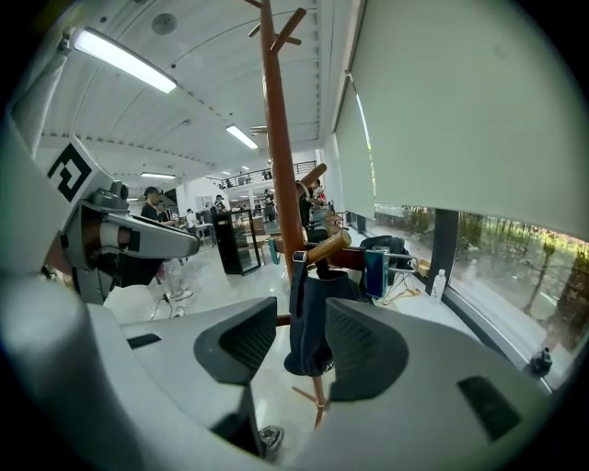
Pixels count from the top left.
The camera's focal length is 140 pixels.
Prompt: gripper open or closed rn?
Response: The gripper is open, with a gap between its two fingers.

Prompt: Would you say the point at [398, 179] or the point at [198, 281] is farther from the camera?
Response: the point at [198, 281]

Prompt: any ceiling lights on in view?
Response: Yes, there are lit light strips on the ceiling.

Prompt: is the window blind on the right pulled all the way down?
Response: No, glass shows below it.

